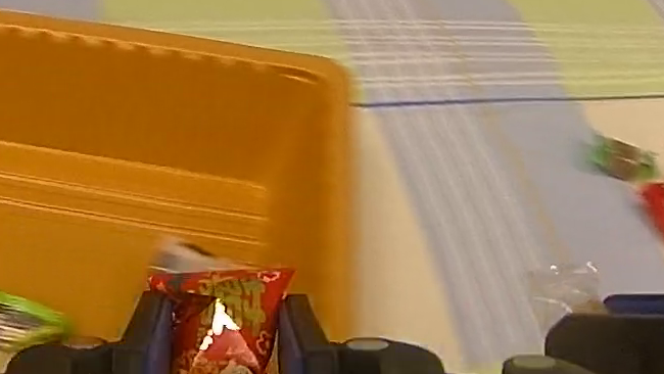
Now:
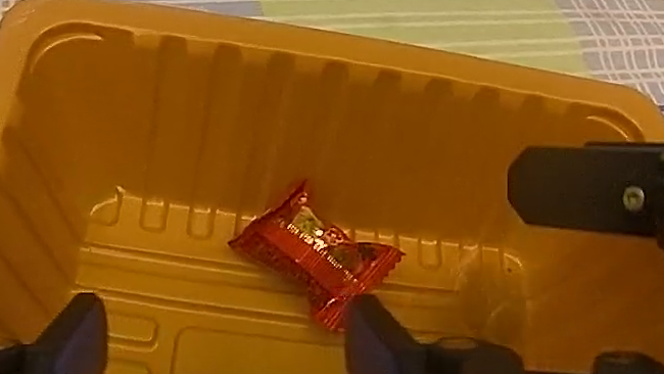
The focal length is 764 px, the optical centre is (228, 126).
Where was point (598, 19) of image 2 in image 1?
[376, 43]
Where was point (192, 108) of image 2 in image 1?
[27, 75]
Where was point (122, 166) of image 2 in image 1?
out of view
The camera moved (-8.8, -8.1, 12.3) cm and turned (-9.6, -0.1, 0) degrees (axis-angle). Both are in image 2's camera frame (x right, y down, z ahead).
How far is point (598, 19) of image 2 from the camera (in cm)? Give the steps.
In image 1: (376, 43)
Lens distortion: too large to triangulate
Estimated depth ≈ 34.4 cm
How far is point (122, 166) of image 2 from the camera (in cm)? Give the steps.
In image 1: out of view, so can't triangulate
Estimated depth ≈ 25.0 cm
